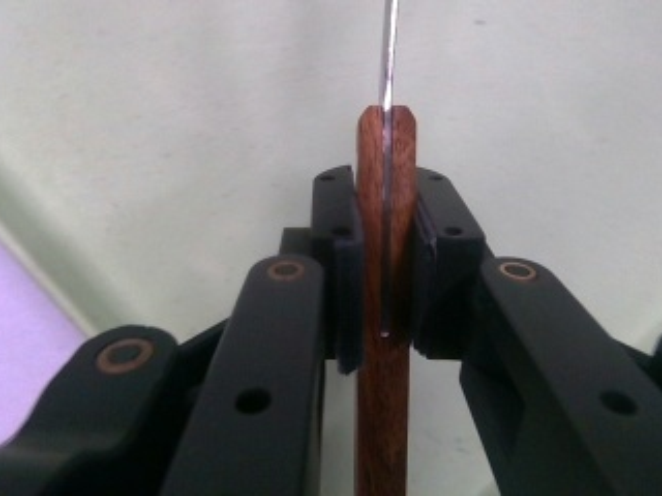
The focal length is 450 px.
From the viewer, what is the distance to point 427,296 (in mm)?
78

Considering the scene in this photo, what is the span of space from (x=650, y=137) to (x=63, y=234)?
17.3 centimetres

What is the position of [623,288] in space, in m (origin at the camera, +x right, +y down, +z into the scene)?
(0.094, 0.013, 0.140)

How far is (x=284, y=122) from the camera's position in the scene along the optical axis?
0.119 meters

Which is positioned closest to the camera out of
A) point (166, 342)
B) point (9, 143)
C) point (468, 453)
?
point (166, 342)

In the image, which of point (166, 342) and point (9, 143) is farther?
point (9, 143)

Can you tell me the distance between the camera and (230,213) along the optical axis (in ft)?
0.386

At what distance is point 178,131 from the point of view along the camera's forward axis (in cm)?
11.5

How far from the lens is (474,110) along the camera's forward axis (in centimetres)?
12.9

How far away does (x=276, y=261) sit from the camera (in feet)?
0.250

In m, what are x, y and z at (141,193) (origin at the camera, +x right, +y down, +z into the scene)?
(-0.047, -0.014, 0.114)

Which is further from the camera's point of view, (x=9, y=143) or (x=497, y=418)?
(x=9, y=143)

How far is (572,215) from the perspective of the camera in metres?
0.136

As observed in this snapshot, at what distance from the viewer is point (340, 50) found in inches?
4.78

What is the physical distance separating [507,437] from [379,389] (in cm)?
2.7

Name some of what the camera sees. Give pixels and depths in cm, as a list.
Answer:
- wooden handle [383, 249]: 8.4 cm

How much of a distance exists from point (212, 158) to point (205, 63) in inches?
0.96
